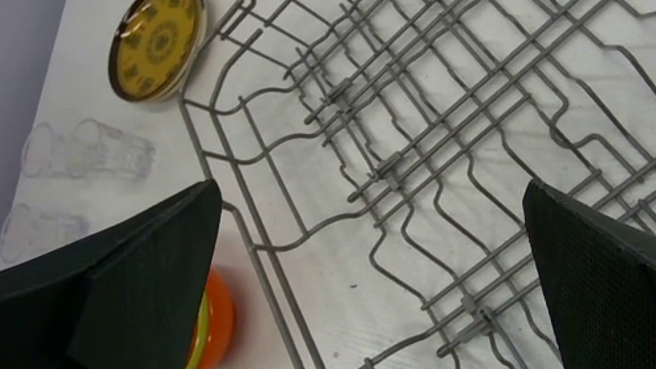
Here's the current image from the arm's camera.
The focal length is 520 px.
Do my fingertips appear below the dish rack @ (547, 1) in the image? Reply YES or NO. YES
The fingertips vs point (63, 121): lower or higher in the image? lower
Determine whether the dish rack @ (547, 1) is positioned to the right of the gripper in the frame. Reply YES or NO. YES
